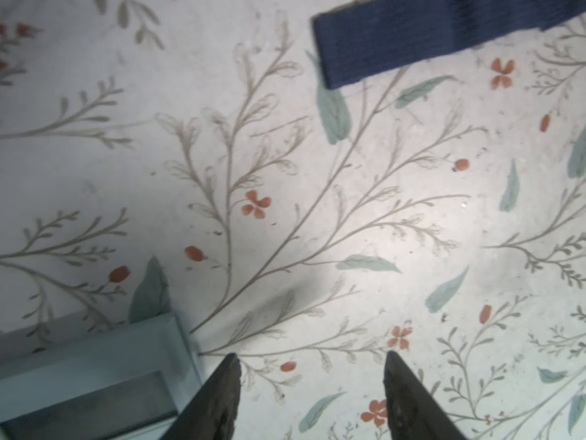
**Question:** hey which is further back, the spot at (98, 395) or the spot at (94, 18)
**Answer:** Farther: the spot at (98, 395)

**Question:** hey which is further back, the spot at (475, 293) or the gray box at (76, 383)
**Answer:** Farther: the spot at (475, 293)

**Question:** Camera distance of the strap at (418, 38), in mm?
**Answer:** Estimated at 103 millimetres.

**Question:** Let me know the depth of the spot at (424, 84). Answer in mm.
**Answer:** It's 110 millimetres away.

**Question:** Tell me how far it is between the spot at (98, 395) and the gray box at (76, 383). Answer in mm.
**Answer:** ~16 millimetres

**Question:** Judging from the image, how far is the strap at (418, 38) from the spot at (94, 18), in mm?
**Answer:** Straight line: 121 millimetres.

